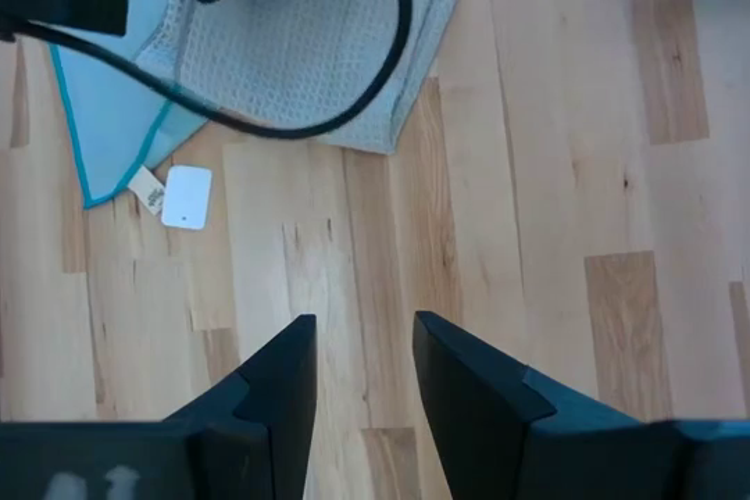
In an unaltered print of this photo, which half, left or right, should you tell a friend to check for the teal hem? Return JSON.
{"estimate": "left"}
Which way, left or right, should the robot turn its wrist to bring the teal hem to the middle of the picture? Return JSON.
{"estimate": "left"}
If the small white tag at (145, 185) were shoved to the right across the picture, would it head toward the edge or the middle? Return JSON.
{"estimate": "the middle"}
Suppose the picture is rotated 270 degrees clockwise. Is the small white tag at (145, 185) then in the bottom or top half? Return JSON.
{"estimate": "bottom"}
